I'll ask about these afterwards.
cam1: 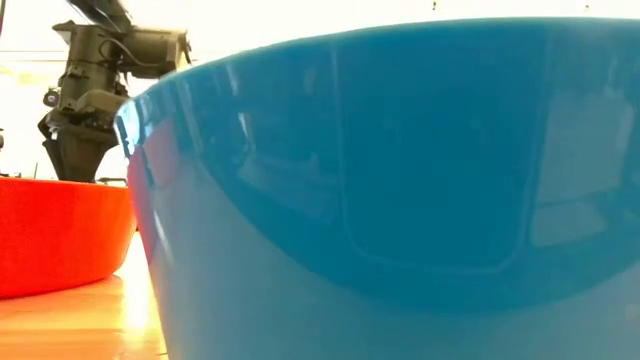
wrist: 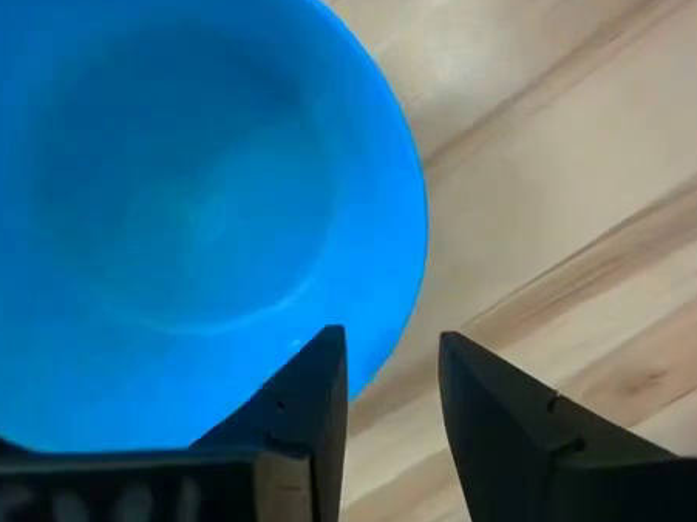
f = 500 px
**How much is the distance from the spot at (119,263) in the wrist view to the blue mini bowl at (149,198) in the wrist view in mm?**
22 mm

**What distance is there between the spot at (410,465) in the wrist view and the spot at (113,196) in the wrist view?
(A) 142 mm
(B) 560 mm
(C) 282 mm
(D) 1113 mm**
A

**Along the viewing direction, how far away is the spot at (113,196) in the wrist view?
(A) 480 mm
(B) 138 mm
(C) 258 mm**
B

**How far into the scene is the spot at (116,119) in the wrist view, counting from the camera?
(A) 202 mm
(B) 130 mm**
B

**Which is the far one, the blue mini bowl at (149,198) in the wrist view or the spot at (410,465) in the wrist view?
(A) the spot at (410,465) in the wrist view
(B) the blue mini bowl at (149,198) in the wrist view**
A

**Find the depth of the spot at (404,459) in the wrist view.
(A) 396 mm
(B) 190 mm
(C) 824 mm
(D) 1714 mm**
B

